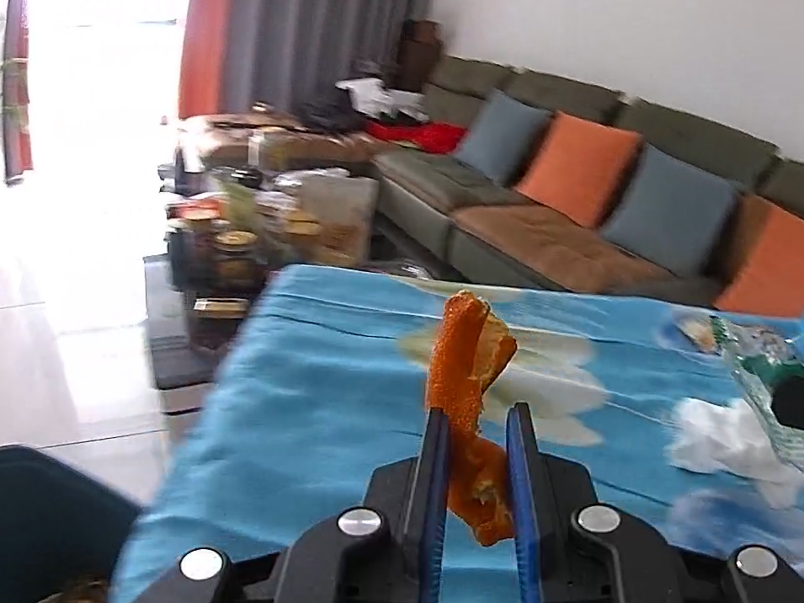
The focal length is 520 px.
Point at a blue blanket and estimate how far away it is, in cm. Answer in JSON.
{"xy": [261, 477], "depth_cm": 23.3}
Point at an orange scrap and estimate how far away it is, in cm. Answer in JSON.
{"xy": [471, 348], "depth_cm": 13.0}
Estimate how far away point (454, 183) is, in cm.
203.7
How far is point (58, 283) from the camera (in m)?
1.556
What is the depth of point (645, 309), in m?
0.512
